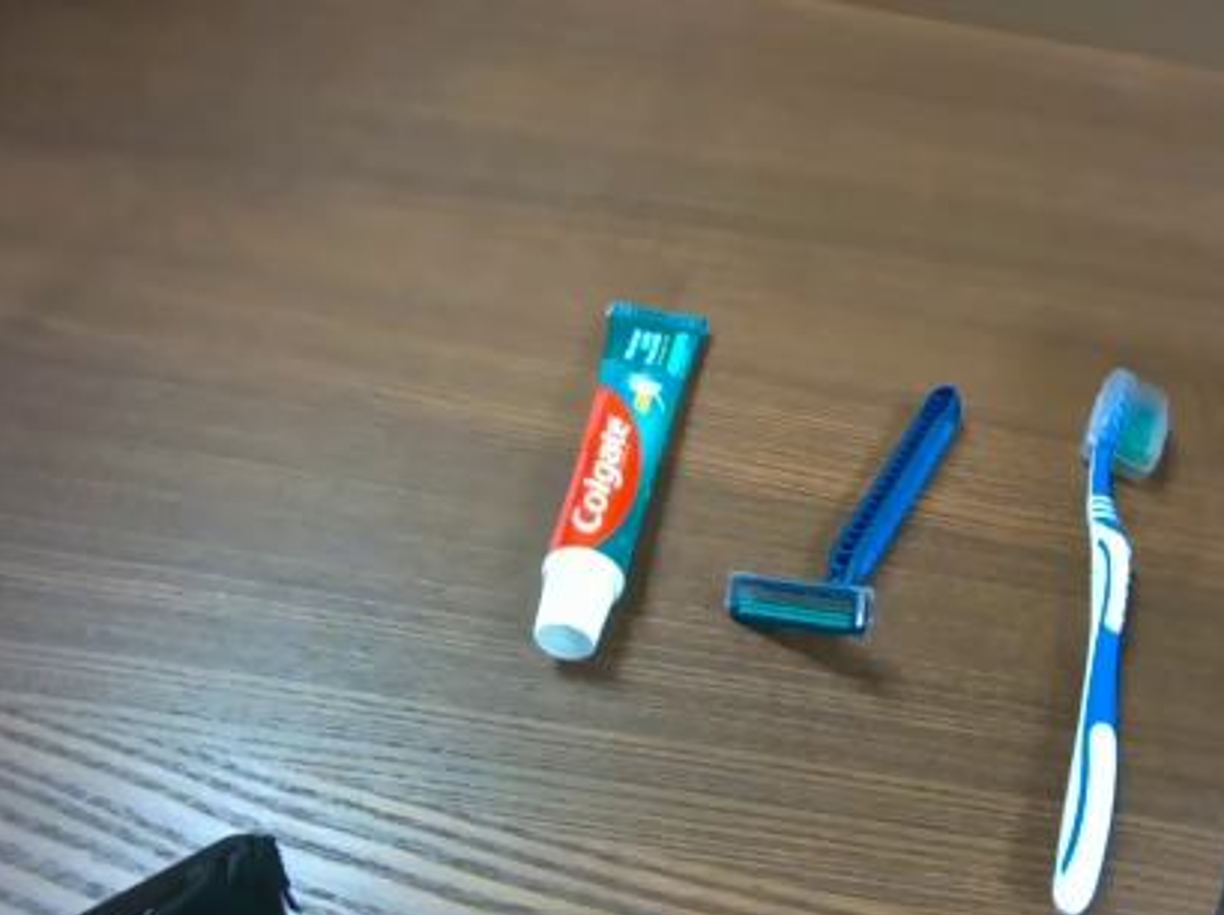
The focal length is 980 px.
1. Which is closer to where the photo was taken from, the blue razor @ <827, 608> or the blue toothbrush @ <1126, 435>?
The blue razor.
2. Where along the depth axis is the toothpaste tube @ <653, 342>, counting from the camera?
0.321 metres.
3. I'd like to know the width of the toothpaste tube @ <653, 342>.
0.022 metres.
